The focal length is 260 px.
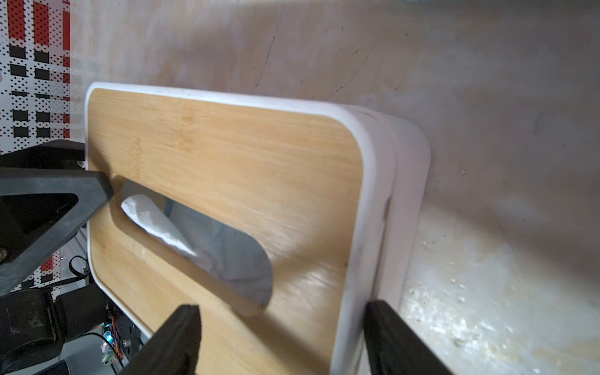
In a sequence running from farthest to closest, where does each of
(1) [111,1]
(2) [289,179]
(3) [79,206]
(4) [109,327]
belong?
(4) [109,327] > (1) [111,1] > (3) [79,206] > (2) [289,179]

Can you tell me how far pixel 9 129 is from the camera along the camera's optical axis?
0.464 m

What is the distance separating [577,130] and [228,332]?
163 mm

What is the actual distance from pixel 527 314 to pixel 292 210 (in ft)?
0.390

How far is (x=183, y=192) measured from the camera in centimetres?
12.1

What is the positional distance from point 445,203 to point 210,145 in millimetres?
119

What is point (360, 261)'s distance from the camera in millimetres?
82

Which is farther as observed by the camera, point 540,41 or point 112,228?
point 112,228

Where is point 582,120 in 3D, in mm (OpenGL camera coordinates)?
(111, 25, -112)

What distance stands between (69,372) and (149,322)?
2.522 ft

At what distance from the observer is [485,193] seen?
132mm

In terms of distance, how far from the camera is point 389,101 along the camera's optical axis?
0.496ft

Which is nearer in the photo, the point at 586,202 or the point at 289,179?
the point at 289,179

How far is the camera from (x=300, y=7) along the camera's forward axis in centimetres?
17.5

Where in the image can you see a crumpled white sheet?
(152, 218)

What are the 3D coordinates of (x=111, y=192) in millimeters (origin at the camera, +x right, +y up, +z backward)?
(-116, -3, -153)

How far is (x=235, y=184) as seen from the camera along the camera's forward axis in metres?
0.104

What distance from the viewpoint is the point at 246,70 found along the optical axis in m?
0.208
